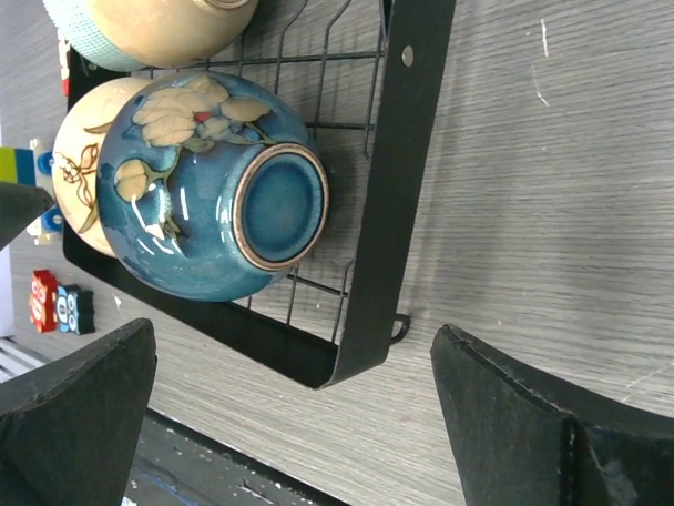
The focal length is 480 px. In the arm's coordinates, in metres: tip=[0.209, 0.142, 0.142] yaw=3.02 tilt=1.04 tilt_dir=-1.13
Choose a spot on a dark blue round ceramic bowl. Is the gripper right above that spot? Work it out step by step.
Dark blue round ceramic bowl: at (212, 183)
Where the gripper would land: (467, 296)
Gap right in the picture ≈ -0.063 m
Gap up in the picture ≈ 0.053 m
Picture right, in the arm's axes = (cos(yaw), sin(yaw)) = (cos(3.02), sin(3.02)) = (-0.993, 0.121)
Picture up, in the arm's axes = (-sin(yaw), cos(yaw)) = (-0.121, -0.993)
Move = gap right × picture right + gap up × picture up = -0.063 × (-0.993, 0.121) + 0.053 × (-0.121, -0.993) = (0.056, -0.060) m
Goal = tip + move = (0.209, 0.142) + (0.056, -0.060) = (0.265, 0.082) m
Distance to move = √(0.056² + (-0.060)²) = 0.082 m
Lined up (within 0.02 m)? 0.082 ≥ 0.02, so no
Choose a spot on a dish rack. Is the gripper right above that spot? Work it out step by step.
Dish rack: at (316, 327)
Where the gripper would land: (467, 296)
Gap right in the picture ≈ -0.101 m
Gap up in the picture ≈ -0.028 m
Picture right, in the arm's axes = (cos(yaw), sin(yaw)) = (cos(3.02), sin(3.02)) = (-0.993, 0.121)
Picture up, in the arm's axes = (-sin(yaw), cos(yaw)) = (-0.121, -0.993)
Move = gap right × picture right + gap up × picture up = -0.101 × (-0.993, 0.121) + (-0.028) × (-0.121, -0.993) = (0.104, 0.016) m
Goal = tip + move = (0.209, 0.142) + (0.104, 0.016) = (0.313, 0.158) m
Distance to move = √(0.104² + 0.016²) = 0.105 m
Lined up (within 0.02 m)? 0.105 ≥ 0.02, so no
